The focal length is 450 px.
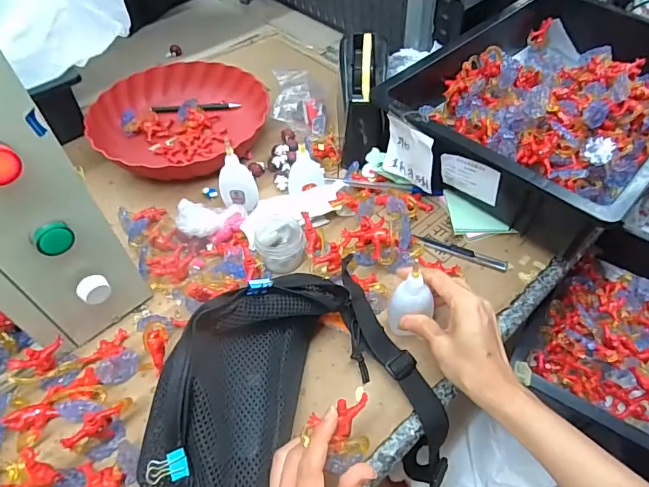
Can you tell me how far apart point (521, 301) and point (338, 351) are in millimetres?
213

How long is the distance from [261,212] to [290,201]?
39 millimetres

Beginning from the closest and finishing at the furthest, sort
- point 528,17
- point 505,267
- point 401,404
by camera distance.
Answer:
point 401,404
point 505,267
point 528,17

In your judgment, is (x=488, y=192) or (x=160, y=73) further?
(x=160, y=73)

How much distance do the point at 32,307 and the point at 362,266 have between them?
32.4 centimetres

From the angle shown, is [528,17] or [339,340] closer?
[339,340]

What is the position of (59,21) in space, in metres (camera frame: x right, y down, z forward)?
(-0.324, -0.272, 0.579)

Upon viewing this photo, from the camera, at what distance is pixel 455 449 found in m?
0.60

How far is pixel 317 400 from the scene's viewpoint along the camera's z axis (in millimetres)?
417

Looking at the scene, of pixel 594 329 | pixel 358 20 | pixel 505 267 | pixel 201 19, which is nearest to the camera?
pixel 505 267

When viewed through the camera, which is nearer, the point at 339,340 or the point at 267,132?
the point at 339,340

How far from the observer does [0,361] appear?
1.462 ft

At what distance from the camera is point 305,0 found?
91.8 centimetres

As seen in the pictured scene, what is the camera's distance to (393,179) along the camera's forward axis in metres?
0.60

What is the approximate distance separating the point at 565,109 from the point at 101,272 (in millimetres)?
553

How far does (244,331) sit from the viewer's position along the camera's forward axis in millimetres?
382

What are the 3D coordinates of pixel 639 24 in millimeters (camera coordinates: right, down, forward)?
(488, -338, 681)

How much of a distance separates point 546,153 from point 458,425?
0.38m

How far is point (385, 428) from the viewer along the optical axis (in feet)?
1.33

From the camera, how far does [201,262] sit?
0.53m

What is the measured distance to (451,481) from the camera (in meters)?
0.58

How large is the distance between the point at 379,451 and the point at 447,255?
0.23m

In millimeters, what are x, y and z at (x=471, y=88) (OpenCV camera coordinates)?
(205, -214, 622)
